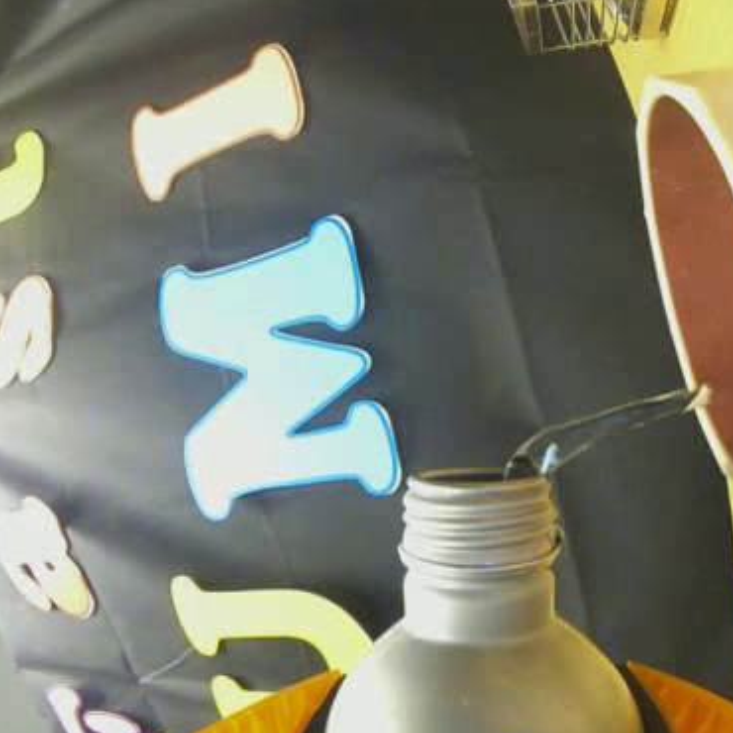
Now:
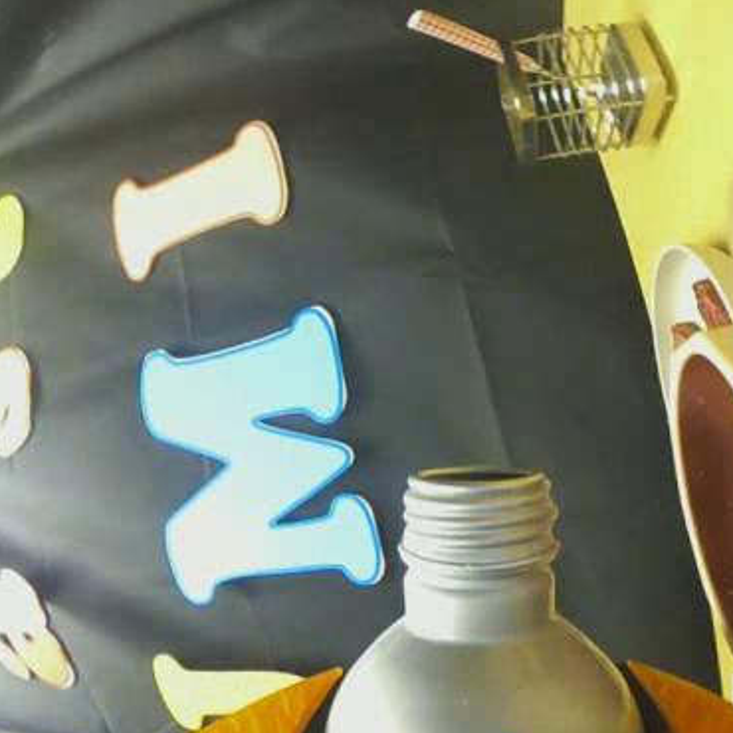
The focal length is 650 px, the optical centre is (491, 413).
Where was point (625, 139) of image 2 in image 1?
[632, 32]
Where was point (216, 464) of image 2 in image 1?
[234, 375]
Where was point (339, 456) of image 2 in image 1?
[356, 362]
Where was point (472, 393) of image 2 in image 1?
[490, 298]
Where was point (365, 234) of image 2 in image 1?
[381, 145]
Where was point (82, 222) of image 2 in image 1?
[101, 151]
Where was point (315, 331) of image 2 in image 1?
[333, 239]
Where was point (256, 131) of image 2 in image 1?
[272, 53]
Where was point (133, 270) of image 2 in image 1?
[152, 191]
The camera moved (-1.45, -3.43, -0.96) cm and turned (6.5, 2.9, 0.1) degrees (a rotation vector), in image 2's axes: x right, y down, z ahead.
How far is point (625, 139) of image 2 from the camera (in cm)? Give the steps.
Match in image 1: (632, 32)
Lens distortion: too large to triangulate
Estimated depth ~ 37.5 cm
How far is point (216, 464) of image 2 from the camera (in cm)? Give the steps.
Match in image 1: (234, 375)
Lens distortion: too large to triangulate
Estimated depth ~ 71.3 cm
